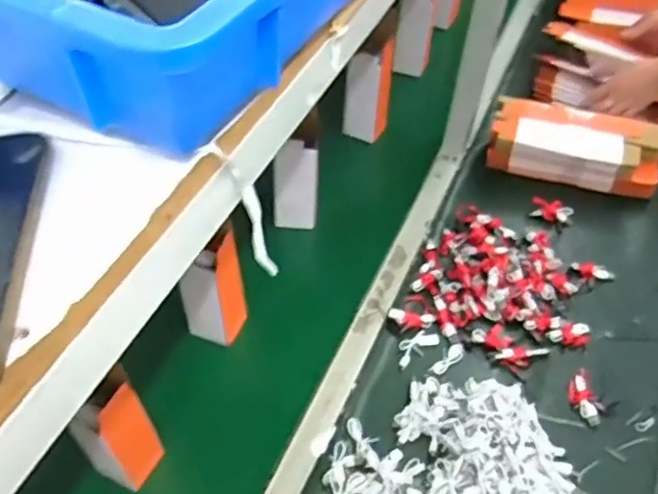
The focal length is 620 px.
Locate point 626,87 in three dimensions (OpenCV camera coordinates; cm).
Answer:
(54.0, -28.8, 112.6)

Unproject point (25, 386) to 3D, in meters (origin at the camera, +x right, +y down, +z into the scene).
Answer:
(-0.127, 0.059, 0.258)

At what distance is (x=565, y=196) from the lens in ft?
3.54

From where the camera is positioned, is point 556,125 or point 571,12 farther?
point 571,12

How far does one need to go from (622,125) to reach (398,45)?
1.501 feet

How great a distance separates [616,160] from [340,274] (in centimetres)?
52.9

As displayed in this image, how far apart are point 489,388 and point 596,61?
0.77 m

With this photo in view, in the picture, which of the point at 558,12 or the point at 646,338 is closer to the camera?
the point at 646,338

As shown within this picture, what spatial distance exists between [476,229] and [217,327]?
45.8 cm

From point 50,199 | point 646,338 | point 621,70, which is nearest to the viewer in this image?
point 50,199

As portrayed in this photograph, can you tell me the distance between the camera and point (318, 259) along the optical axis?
3.913ft

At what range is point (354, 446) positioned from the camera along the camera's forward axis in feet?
2.58

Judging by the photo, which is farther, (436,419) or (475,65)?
(475,65)

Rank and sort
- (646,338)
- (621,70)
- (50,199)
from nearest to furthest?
(50,199) → (646,338) → (621,70)

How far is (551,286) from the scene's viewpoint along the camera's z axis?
0.95 m

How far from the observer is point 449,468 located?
0.74 m

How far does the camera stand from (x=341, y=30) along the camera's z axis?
44.5cm

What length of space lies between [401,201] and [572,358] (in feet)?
1.63

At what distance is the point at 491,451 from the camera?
2.429ft

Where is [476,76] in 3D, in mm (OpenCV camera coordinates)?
(252, -290, 1057)

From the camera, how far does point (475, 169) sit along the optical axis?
1.13 m

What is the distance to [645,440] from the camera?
801 mm

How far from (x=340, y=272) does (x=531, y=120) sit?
447 millimetres
